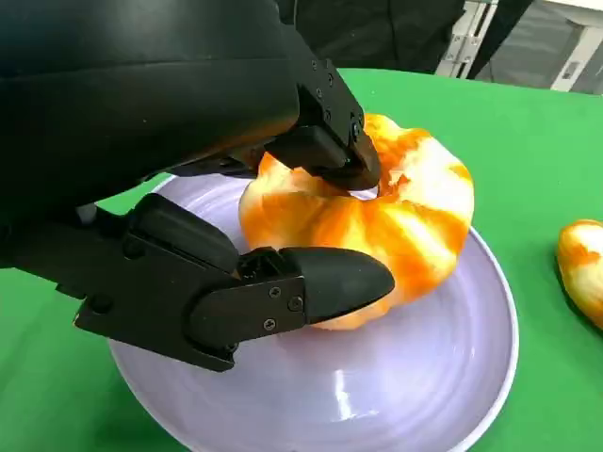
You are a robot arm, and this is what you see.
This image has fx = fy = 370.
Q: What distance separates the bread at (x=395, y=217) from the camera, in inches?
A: 5.5 in.
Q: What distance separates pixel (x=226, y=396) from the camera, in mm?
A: 152 mm.
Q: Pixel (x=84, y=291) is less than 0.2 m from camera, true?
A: Yes.
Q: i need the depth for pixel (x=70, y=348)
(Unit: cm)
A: 16.3 cm.
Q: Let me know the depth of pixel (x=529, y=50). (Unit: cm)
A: 325.0 cm.
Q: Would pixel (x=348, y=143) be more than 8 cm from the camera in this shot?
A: Yes.
